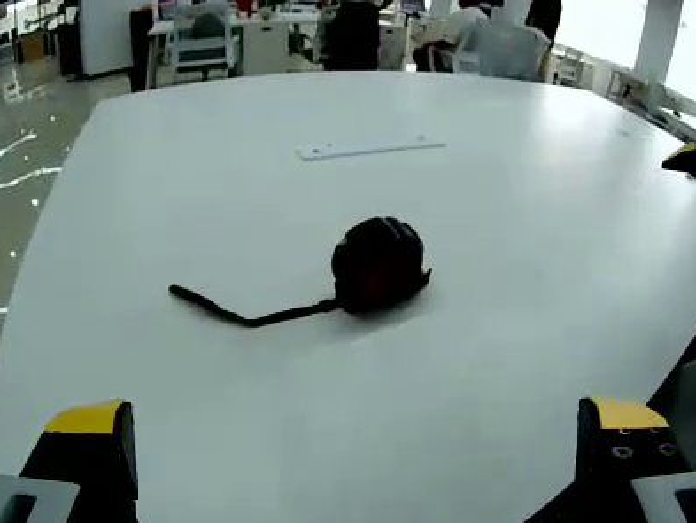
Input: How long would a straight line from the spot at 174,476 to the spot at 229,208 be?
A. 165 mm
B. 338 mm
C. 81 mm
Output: B.
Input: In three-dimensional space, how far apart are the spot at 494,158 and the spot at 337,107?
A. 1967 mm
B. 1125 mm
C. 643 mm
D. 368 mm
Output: D.
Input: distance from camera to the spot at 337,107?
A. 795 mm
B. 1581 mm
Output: A.
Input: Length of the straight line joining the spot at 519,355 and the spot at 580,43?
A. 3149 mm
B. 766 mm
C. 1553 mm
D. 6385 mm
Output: D.
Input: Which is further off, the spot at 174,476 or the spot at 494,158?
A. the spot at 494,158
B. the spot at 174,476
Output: A.
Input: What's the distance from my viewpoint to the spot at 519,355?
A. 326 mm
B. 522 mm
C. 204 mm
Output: A.
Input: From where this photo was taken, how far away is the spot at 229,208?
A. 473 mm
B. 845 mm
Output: A.
